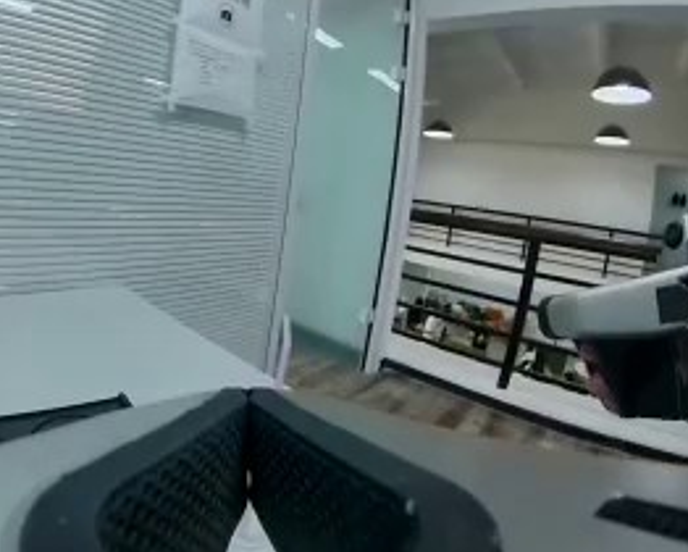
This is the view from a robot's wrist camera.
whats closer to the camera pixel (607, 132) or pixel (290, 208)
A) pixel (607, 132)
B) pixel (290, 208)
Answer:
B
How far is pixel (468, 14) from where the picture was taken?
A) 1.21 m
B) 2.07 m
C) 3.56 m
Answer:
B
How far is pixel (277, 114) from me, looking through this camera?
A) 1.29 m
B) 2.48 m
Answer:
A
